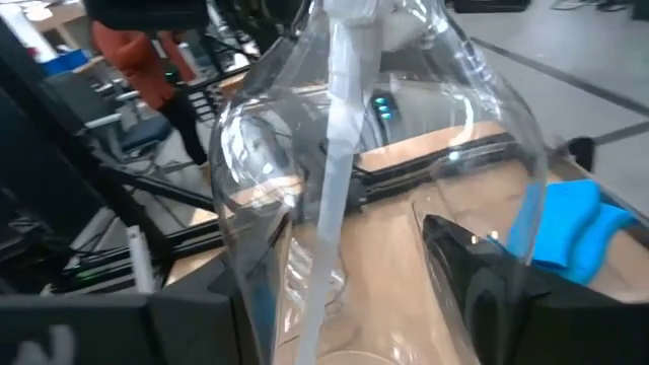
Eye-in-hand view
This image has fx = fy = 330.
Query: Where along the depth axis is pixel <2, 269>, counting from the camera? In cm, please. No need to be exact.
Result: 66 cm.
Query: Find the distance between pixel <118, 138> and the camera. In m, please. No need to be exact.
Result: 3.06 m.
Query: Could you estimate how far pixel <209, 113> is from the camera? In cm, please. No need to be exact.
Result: 234 cm.
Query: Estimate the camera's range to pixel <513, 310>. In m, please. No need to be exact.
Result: 0.06 m.
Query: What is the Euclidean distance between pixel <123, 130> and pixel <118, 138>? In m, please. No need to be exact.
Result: 0.15 m.
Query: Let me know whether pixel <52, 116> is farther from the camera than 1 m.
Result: No.
